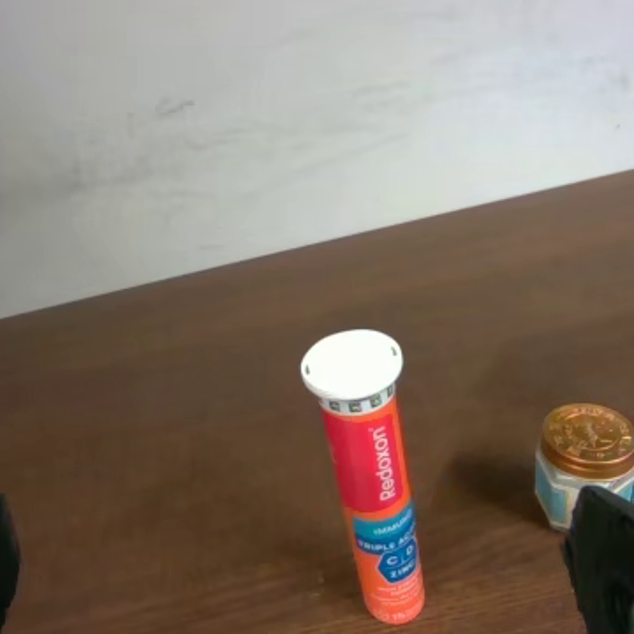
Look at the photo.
**To get to the small gold-lidded jar, must the white cap located at (x=353, y=361) move right or left in the picture?
A. left B. right**
B. right

**Does the width of the white cap located at (x=353, y=361) fall short of 2 centimeters?
A. No B. Yes**
A. No

